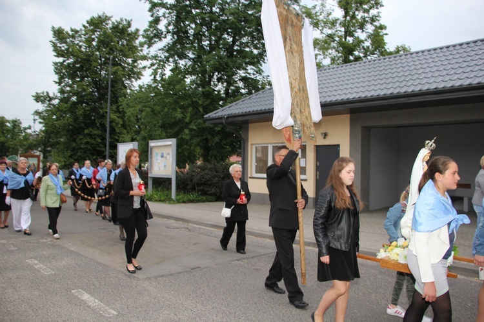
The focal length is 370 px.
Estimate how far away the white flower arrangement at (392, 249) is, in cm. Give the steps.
Edges: (376, 253), (406, 253)
True size: about 28.0 cm
Size in pixels = 406 - 376 = 30 px
Distance = focal length * true size / size in pixels = 370 * 28.0 / 30 = 345.3 cm
